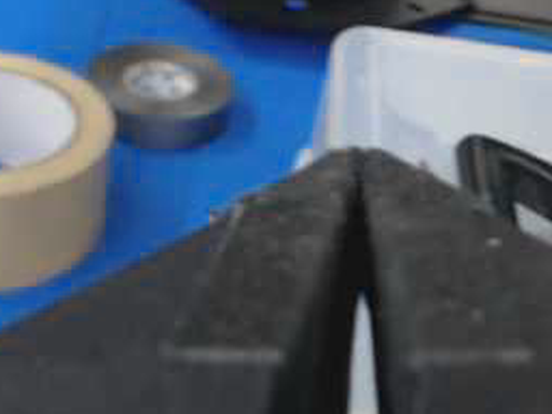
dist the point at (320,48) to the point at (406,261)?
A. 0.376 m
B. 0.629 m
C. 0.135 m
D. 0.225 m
B.
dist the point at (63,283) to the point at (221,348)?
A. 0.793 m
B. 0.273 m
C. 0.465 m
C.
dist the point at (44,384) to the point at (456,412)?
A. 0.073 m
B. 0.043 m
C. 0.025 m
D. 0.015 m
C.
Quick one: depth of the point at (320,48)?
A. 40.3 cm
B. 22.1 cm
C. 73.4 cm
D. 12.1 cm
C.
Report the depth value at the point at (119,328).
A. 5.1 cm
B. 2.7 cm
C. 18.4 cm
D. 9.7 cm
D.
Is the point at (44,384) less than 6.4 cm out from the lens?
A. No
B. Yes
A.
